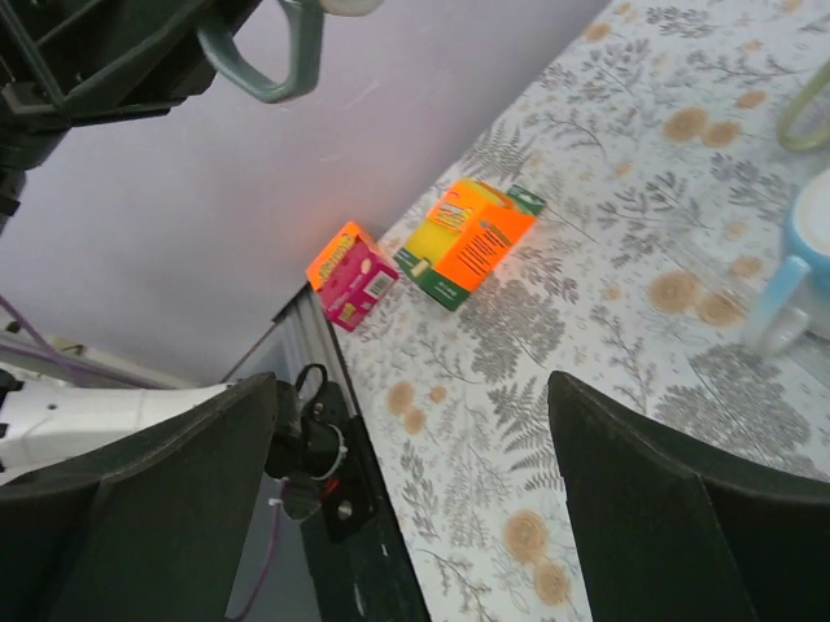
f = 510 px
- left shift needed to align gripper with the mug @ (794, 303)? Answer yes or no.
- No.
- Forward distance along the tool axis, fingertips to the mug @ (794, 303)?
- Roughly 0.127 m.
